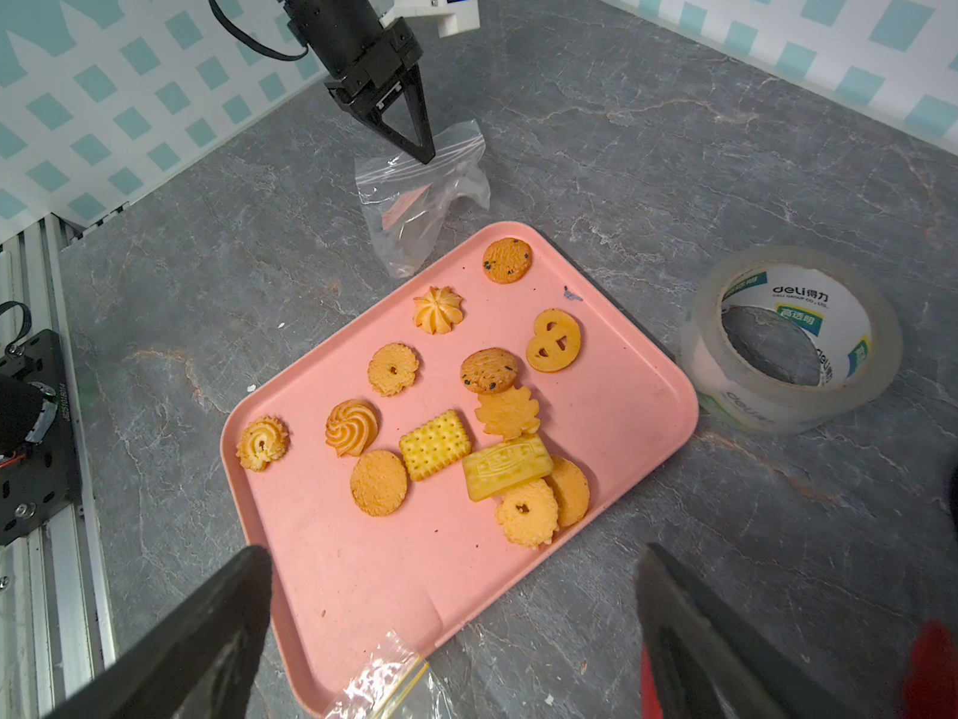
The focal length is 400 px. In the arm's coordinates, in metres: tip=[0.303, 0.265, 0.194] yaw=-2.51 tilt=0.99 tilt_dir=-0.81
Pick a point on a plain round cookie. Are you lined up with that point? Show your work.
Plain round cookie: at (380, 473)
Where the gripper would land, going straight down: (506, 586)
Error right in the picture ≈ -0.087 m
Error up in the picture ≈ 0.066 m
Picture right, in the arm's axes = (cos(yaw), sin(yaw)) = (cos(-2.51), sin(-2.51)) = (-0.807, -0.590)
Picture up, in the arm's axes = (-sin(yaw), cos(yaw)) = (0.590, -0.807)
Move = error right · picture right + error up · picture up = -0.087 · (-0.807, -0.590) + 0.066 · (0.590, -0.807) = (0.109, -0.002) m
Goal = tip + move = (0.303, 0.265) + (0.109, -0.002) = (0.412, 0.263) m
Length of the move = √(0.109² + (-0.002)²) = 0.109 m
Lined up (within 0.02 m)? 0.109 ≥ 0.02, so no
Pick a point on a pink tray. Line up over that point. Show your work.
Pink tray: at (408, 573)
Where the gripper would land, going straight down: (506, 586)
Error right in the picture ≈ -0.064 m
Error up in the picture ≈ 0.007 m
Picture right, in the arm's axes = (cos(yaw), sin(yaw)) = (cos(-2.51), sin(-2.51)) = (-0.807, -0.590)
Picture up, in the arm's axes = (-sin(yaw), cos(yaw)) = (0.590, -0.807)
Move = error right · picture right + error up · picture up = -0.064 · (-0.807, -0.590) + 0.007 · (0.590, -0.807) = (0.056, 0.032) m
Goal = tip + move = (0.303, 0.265) + (0.056, 0.032) = (0.359, 0.297) m
Length of the move = √(0.056² + 0.032²) = 0.064 m
Lined up before moving (within 0.02 m)? 0.064 ≥ 0.02, so no
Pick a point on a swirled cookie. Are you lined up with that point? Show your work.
Swirled cookie: at (352, 423)
Where the gripper would land, going straight down: (506, 586)
Error right in the picture ≈ -0.109 m
Error up in the picture ≈ 0.100 m
Picture right, in the arm's axes = (cos(yaw), sin(yaw)) = (cos(-2.51), sin(-2.51)) = (-0.807, -0.590)
Picture up, in the arm's axes = (-sin(yaw), cos(yaw)) = (0.590, -0.807)
Move = error right · picture right + error up · picture up = -0.109 · (-0.807, -0.590) + 0.100 · (0.590, -0.807) = (0.147, -0.016) m
Goal = tip + move = (0.303, 0.265) + (0.147, -0.016) = (0.450, 0.249) m
Length of the move = √(0.147² + (-0.016)²) = 0.148 m
Lined up (within 0.02 m)? 0.148 ≥ 0.02, so no
